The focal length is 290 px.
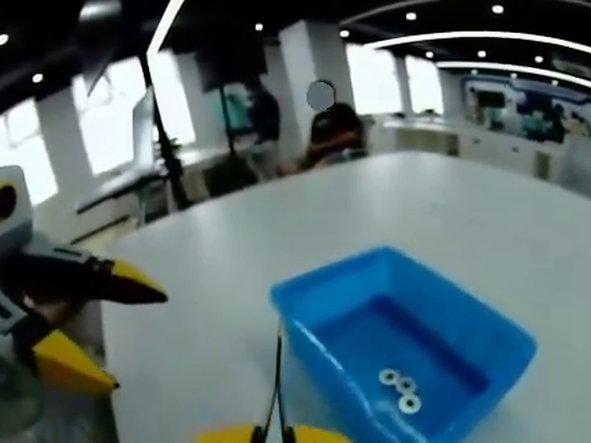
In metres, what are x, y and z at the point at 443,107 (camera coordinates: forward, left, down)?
(5.361, -3.187, -2.623)

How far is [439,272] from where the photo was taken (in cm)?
30.7

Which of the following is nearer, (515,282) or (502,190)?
(515,282)

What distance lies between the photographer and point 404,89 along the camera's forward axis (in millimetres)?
5013

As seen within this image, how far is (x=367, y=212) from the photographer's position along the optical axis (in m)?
0.509

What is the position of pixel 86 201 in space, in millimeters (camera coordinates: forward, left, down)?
(647, 563, -86)

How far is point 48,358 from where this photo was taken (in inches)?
3.63

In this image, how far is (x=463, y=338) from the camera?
0.182 m

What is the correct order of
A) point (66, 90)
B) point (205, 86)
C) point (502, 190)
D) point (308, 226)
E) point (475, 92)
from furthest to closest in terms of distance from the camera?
point (475, 92) → point (66, 90) → point (205, 86) → point (502, 190) → point (308, 226)

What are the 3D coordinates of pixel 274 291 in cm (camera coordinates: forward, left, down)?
(22.0, 1.6, 5.5)

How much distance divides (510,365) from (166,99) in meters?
4.306

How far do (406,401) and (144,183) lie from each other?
79.4 centimetres

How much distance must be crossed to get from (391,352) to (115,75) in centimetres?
442.5

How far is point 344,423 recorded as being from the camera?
0.153 metres

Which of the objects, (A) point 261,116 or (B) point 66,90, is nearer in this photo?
(A) point 261,116

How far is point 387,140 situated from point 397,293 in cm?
310.4

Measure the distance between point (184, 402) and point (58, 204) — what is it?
4.297m

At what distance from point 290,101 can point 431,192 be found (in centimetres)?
416.4

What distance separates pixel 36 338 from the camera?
0.097 meters

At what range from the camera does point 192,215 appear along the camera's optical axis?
64.8 cm

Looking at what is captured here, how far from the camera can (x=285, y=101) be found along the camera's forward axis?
14.036ft

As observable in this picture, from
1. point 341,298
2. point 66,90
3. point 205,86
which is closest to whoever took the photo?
point 341,298

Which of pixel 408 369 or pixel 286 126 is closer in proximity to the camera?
pixel 408 369
